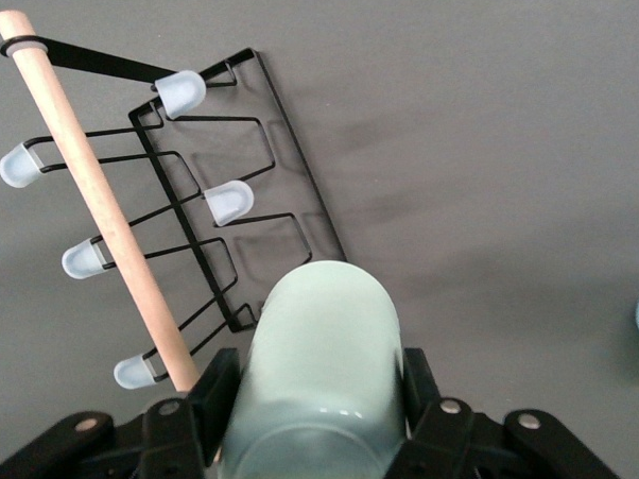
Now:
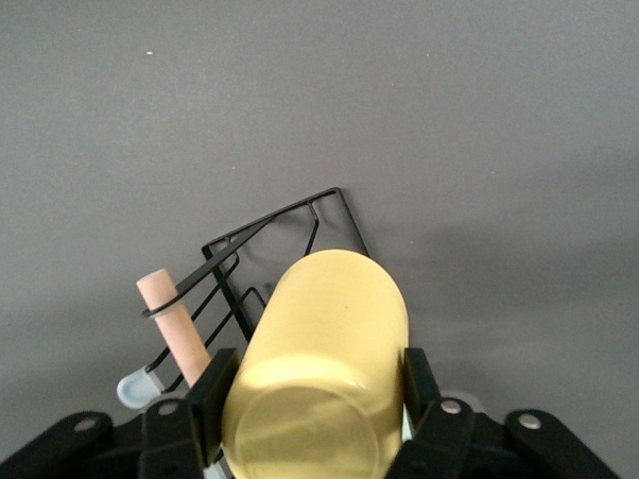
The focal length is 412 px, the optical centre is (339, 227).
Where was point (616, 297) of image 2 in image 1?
[527, 158]
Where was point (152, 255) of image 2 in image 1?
[84, 128]
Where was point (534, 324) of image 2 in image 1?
[449, 189]
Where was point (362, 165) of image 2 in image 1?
[278, 28]
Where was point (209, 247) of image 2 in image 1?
[136, 115]
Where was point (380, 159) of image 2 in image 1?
[295, 22]
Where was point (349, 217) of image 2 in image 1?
[268, 81]
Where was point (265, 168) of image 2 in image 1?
[188, 34]
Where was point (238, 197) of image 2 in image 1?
[163, 65]
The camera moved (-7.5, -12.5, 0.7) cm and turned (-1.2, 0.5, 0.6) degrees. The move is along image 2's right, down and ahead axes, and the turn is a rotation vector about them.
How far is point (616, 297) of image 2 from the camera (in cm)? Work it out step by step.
Match in image 1: (527, 158)
Lens distortion: small
With the camera's turn undone = (527, 158) rotated by (1.2, -0.5, -0.6) degrees = (523, 147)
Disparity in y = 147 - 297 = -150 px
Pixels from centre = 147 - 227 = -80 px
Depth = (focal length * move down - pixels from centre * move ahead) / disparity = (412 * (-12.5) - (-80) * 0.7) / (-150) = (-5150 - (-56)) / (-150) = -5094 / (-150) = 34.0 cm
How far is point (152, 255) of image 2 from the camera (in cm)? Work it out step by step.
Match in image 1: (84, 128)
Lens distortion: small
With the camera's turn undone = (84, 128) rotated by (1.2, -0.5, -0.6) degrees = (77, 121)
Disparity in y = 121 - 255 = -134 px
Pixels from centre = 121 - 227 = -106 px
Depth = (focal length * move down - pixels from centre * move ahead) / disparity = (412 * (-12.5) - (-106) * 0.7) / (-134) = (-5150 - (-74.2)) / (-134) = -5075.8 / (-134) = 37.9 cm
